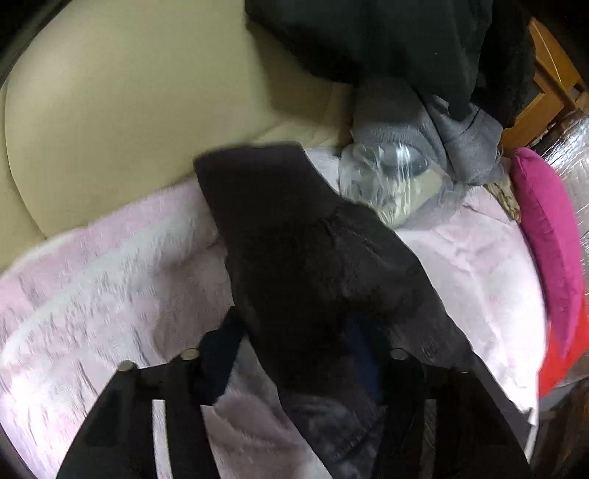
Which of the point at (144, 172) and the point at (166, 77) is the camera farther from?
point at (144, 172)
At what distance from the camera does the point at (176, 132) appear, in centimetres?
9.8
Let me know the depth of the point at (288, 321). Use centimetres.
10.0
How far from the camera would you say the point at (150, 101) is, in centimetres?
7.5
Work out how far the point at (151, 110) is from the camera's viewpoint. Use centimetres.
7.9
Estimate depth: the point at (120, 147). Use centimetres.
8.1
